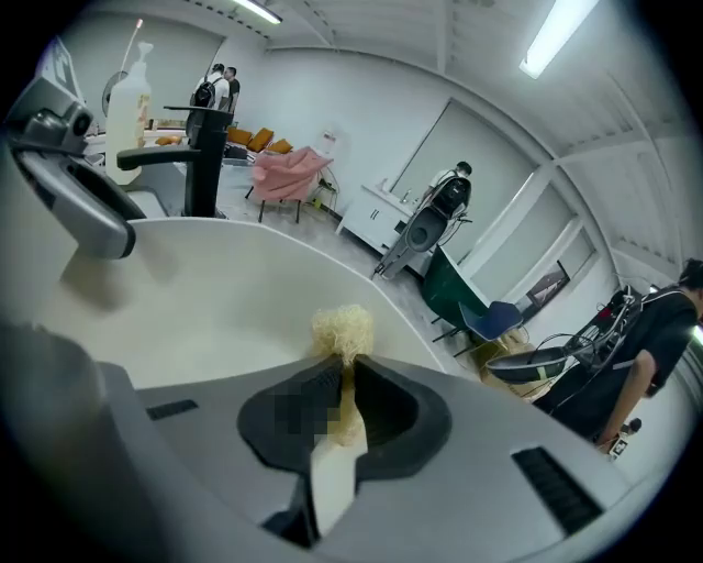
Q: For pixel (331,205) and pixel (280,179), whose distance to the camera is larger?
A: pixel (331,205)
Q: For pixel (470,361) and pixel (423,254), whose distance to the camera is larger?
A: pixel (423,254)
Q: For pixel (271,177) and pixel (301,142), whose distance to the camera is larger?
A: pixel (301,142)
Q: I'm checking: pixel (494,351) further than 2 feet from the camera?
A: yes
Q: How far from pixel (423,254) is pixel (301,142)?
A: around 9.3 feet
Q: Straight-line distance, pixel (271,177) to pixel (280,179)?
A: around 0.3 feet
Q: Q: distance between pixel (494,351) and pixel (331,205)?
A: around 10.2 feet
